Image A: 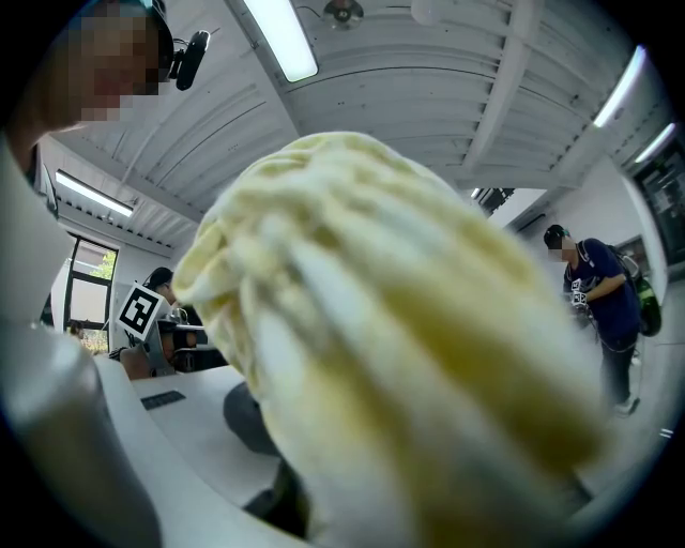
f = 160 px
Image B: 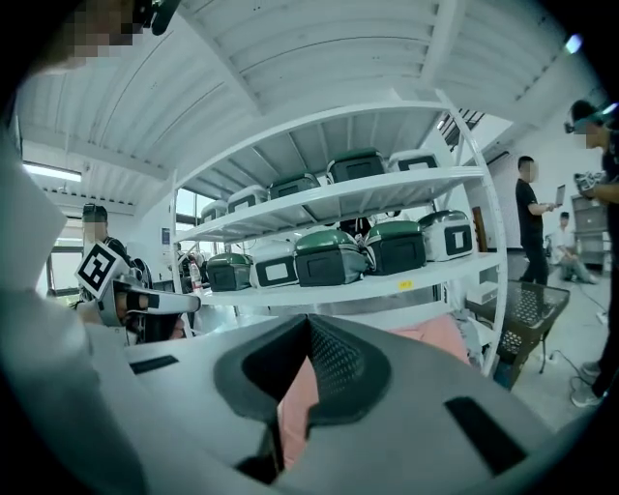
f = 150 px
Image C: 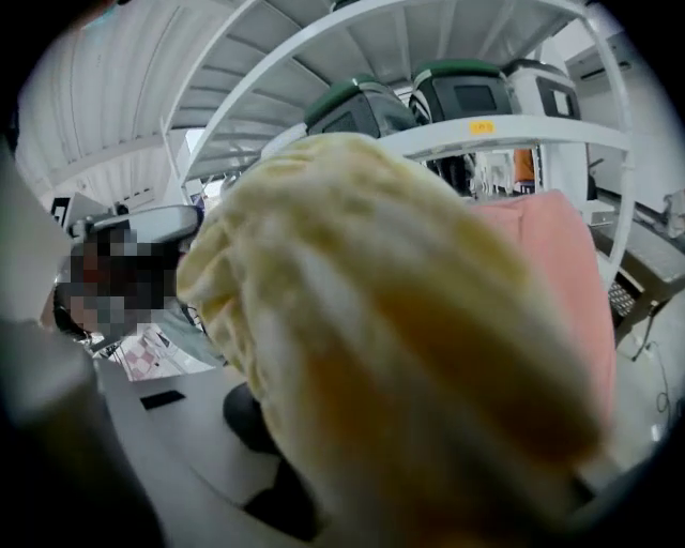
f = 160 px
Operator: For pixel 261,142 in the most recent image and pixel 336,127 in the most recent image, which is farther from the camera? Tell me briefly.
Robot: My answer is pixel 261,142 in the most recent image.
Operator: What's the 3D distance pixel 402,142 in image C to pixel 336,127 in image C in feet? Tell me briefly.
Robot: The distance is about 0.7 feet.
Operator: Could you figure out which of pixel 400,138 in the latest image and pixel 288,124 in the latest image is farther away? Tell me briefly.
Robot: It's pixel 288,124 in the latest image.
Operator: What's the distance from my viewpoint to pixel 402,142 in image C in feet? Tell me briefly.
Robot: It's about 0.9 feet away.
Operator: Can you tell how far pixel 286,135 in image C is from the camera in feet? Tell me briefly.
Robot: The depth is 1.7 feet.
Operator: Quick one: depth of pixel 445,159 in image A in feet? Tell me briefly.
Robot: Its depth is about 5.2 feet.
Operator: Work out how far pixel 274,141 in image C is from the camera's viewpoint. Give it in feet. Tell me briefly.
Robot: Estimated at 1.7 feet.
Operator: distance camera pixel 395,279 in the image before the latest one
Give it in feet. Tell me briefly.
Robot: Depth: 1.7 feet.
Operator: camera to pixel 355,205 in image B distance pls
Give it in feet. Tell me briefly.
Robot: The depth is 2.9 feet.
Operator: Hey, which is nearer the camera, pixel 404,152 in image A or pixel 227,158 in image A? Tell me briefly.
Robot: Pixel 227,158 in image A is closer.
